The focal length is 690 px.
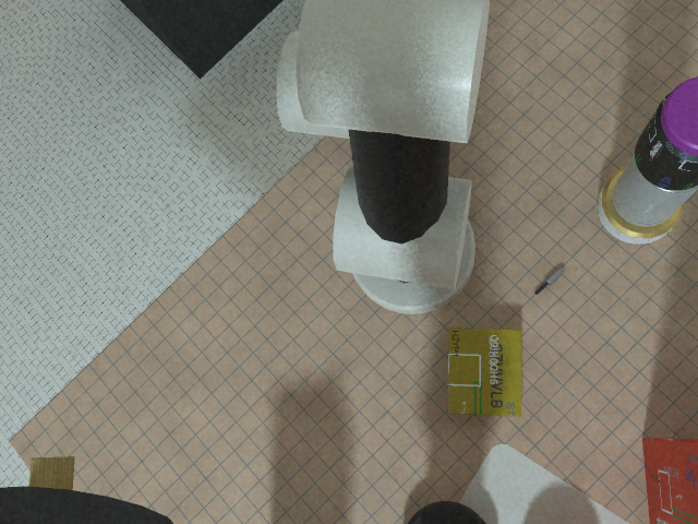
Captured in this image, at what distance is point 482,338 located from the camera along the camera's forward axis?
745 mm

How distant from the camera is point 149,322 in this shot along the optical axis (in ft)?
2.764

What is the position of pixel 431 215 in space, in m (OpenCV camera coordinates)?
(0.074, -0.042, 0.622)

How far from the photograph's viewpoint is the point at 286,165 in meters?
1.803

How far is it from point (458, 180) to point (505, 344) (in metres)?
0.192

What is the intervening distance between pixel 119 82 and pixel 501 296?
151.9cm

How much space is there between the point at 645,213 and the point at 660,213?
1.4 centimetres

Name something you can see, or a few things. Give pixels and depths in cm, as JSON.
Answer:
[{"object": "box", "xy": [484, 371], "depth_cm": 73.7}]

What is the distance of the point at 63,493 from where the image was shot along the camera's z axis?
0.284 metres

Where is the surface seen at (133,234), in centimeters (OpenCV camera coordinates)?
(-57.1, -7.4, 183.0)

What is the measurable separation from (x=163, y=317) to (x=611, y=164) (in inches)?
22.04

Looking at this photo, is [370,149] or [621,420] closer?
[370,149]

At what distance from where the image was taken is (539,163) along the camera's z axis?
0.809m

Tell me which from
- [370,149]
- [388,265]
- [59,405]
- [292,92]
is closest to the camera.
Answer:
[370,149]

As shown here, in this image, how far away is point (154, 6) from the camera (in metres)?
1.586

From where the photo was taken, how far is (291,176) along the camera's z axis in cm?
85.5

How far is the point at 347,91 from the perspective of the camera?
47.3cm

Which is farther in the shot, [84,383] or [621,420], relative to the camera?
[84,383]
